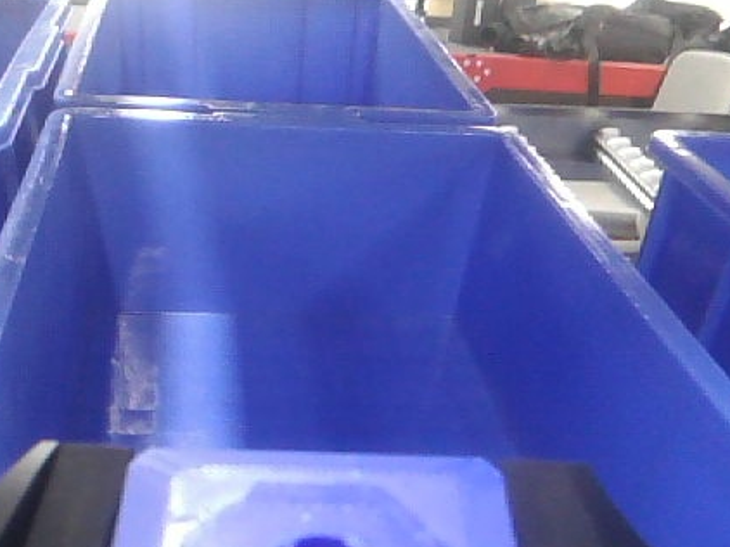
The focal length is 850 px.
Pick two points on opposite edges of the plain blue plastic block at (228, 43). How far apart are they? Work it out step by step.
True span ≈ 33.6 cm
Opposite edges: (79, 37), (445, 52)
Span in the image = sqrt((445 - 79)^2 + (52 - 37)^2) = 366 px
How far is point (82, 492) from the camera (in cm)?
10.1
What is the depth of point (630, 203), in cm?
100.1
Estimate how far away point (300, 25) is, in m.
1.022
